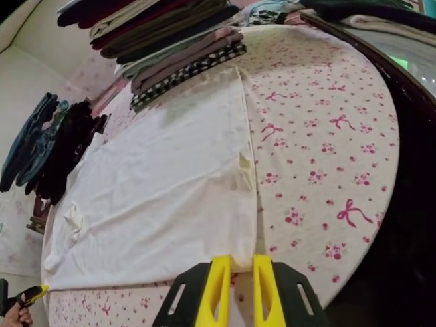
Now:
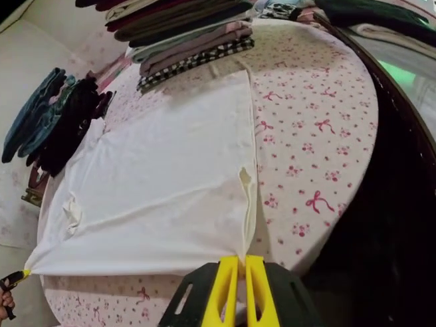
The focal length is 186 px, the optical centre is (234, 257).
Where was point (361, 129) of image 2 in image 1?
[381, 122]
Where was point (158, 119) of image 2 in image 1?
[153, 135]
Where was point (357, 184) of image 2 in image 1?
[391, 186]
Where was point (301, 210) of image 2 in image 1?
[332, 224]
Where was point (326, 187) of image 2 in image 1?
[358, 193]
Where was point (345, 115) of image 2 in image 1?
[361, 108]
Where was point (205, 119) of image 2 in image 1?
[204, 129]
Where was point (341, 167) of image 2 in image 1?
[370, 167]
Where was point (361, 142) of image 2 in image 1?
[386, 137]
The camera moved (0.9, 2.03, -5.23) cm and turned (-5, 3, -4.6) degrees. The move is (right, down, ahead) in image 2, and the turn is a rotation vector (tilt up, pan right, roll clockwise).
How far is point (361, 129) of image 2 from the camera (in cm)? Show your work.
Same point in image 1: (381, 122)
Lens distortion: too large to triangulate
Depth ≈ 21.9 cm
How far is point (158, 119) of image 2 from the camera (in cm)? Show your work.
Same point in image 1: (153, 135)
Lens distortion: too large to triangulate
Depth ≈ 38.2 cm
